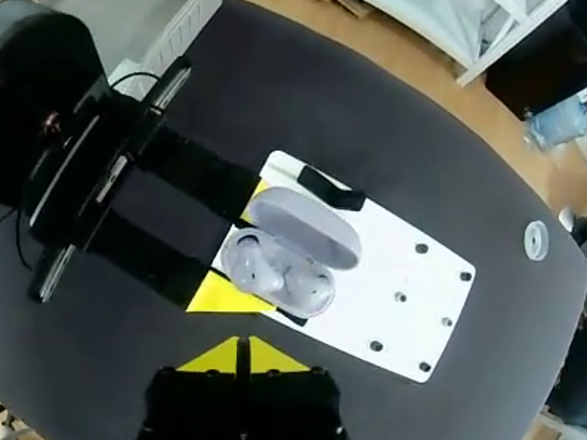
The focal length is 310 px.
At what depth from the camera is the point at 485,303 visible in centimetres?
36.4

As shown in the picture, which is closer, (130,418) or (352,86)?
(130,418)

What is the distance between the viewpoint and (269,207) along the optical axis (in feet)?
0.370

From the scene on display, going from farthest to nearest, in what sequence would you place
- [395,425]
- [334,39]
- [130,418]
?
[334,39], [395,425], [130,418]

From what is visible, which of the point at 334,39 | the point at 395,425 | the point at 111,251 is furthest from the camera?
the point at 334,39

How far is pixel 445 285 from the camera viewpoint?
346mm

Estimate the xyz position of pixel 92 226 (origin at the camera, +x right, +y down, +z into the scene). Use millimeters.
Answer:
(-83, 2, 111)

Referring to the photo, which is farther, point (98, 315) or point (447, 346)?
point (447, 346)

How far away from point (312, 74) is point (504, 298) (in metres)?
0.407

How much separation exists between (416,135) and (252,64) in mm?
221

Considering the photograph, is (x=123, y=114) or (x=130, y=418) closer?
(x=123, y=114)

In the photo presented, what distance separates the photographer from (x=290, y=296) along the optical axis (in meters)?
0.123

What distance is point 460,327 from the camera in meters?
0.353

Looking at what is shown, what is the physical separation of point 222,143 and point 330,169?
12.1 cm

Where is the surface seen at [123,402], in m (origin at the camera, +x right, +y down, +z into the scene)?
(-0.187, 0.209, 0.272)

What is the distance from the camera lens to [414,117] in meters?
0.373

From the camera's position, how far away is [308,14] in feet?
4.002

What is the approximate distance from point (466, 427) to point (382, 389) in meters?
0.197

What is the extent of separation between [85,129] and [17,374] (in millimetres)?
377

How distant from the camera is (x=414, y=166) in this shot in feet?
1.192

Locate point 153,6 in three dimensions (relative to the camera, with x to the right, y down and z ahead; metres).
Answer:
(-0.186, -0.308, 0.334)

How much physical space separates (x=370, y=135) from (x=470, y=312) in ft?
0.870

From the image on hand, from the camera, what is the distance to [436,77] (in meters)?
1.292
